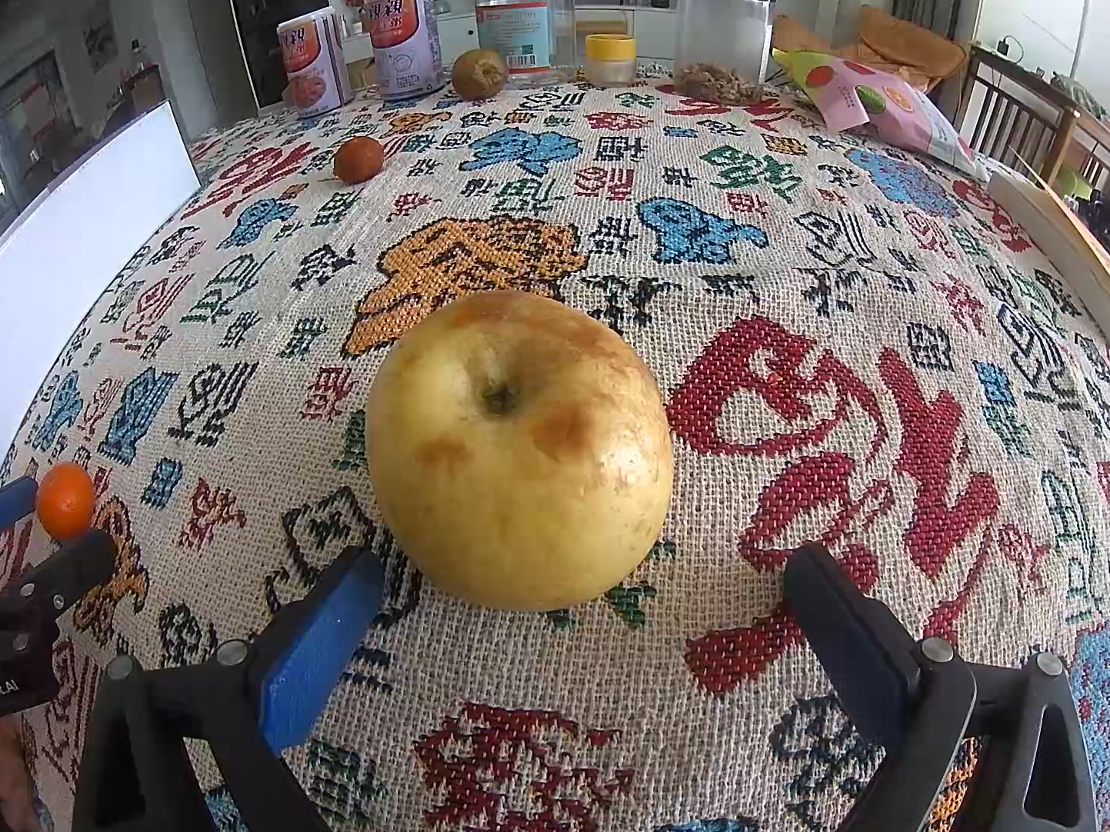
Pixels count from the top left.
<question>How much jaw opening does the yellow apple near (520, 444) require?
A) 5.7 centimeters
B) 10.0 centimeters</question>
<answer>A</answer>
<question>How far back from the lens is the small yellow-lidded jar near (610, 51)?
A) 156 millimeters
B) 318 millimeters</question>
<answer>B</answer>
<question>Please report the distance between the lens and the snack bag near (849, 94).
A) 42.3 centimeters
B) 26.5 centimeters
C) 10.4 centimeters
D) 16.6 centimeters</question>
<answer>B</answer>
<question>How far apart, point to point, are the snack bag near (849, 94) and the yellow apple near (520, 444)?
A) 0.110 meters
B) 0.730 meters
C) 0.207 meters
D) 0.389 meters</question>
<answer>D</answer>
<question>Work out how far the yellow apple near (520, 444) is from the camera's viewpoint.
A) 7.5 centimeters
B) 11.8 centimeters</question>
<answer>A</answer>
